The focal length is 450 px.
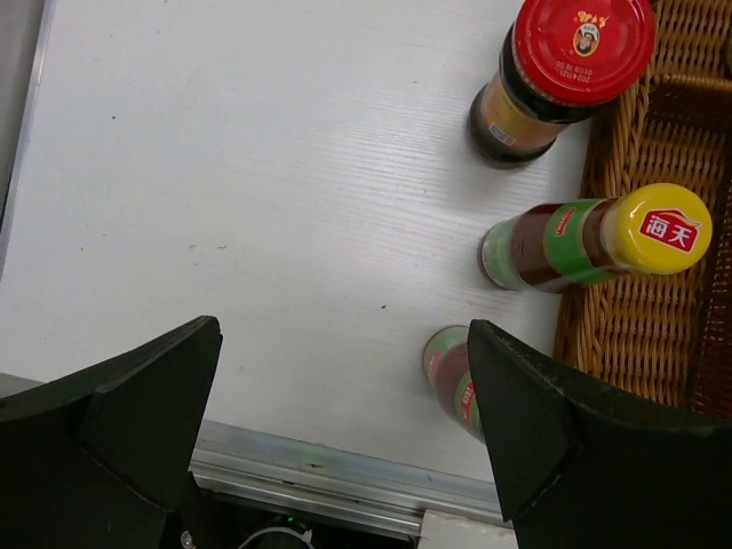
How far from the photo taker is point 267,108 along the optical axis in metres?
0.354

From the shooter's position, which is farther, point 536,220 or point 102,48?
point 102,48

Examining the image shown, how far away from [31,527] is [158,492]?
39 millimetres

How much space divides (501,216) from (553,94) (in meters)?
0.137

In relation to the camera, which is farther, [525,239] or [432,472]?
[432,472]

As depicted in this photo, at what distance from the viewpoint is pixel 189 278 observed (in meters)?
0.357

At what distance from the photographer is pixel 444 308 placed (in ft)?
1.134

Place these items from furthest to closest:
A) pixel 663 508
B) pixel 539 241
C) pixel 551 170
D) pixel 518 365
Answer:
pixel 551 170 → pixel 539 241 → pixel 518 365 → pixel 663 508

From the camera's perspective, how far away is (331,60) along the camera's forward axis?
1.154ft

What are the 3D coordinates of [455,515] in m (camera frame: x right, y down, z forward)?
(0.076, 0.183, 0.345)

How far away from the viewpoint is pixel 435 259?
0.346m

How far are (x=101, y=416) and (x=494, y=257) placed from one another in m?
0.257

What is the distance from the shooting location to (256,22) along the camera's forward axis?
0.355 metres

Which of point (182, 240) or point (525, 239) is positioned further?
point (182, 240)

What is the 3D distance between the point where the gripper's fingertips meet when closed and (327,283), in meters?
0.203

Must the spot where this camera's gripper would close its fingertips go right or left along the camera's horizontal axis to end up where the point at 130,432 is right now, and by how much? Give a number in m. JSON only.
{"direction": "left", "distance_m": 0.043}

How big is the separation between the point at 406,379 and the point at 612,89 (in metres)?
0.231

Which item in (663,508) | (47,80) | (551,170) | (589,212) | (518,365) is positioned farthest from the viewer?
(47,80)

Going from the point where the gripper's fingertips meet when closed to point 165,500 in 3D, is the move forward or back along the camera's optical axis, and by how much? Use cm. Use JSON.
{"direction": "back", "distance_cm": 3.9}

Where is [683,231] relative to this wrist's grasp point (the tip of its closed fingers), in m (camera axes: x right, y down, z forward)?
(0.119, -0.033, 0.005)

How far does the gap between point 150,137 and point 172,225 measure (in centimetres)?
7.4

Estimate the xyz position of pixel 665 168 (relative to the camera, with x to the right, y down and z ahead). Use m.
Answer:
(0.230, -0.082, 0.332)

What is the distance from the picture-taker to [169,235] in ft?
1.176

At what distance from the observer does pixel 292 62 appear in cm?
35.3

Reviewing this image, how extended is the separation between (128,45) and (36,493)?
1.290ft

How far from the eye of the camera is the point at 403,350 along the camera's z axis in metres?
0.347

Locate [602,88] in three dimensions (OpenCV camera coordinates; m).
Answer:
(0.116, -0.090, 0.210)
